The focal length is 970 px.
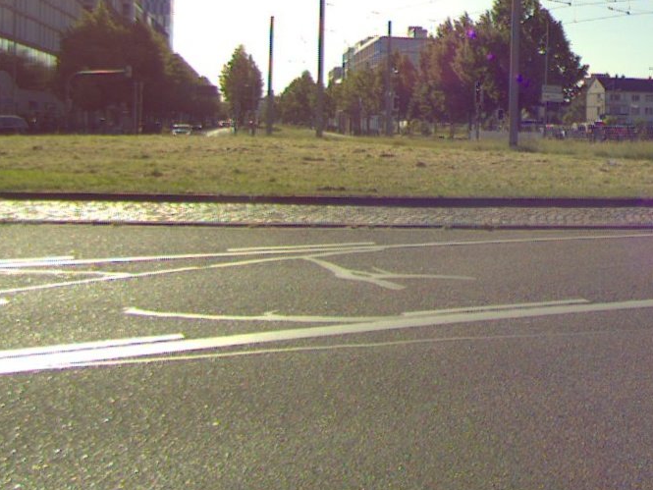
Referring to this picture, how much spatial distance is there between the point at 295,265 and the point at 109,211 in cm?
413

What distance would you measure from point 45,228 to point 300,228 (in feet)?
8.47

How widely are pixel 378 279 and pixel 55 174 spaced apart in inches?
337

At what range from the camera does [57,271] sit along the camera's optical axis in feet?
28.8

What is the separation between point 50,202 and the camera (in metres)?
12.9

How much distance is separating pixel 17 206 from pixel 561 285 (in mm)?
7608

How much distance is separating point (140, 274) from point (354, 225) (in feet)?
10.4

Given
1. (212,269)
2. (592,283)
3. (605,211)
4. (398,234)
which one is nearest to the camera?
(592,283)

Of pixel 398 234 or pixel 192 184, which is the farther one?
pixel 192 184

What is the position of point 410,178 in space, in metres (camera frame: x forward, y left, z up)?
(15.14, -1.30, 0.98)

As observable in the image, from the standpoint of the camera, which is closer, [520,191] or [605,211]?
[605,211]

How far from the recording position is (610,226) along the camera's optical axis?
1107cm

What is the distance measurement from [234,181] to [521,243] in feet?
18.5

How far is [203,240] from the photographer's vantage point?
10.4 metres

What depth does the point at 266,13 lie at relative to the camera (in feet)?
229

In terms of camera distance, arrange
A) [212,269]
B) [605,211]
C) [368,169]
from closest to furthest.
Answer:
[212,269] < [605,211] < [368,169]

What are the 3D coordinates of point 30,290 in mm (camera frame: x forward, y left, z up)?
(7996, 2095, -285)

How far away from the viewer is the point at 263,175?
15426 millimetres

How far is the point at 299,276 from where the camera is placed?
8.25 metres

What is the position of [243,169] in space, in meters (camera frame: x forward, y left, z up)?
(16.52, 1.28, 1.19)

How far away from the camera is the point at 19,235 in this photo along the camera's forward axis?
426 inches

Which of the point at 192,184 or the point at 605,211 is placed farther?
the point at 192,184

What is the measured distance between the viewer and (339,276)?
26.8ft
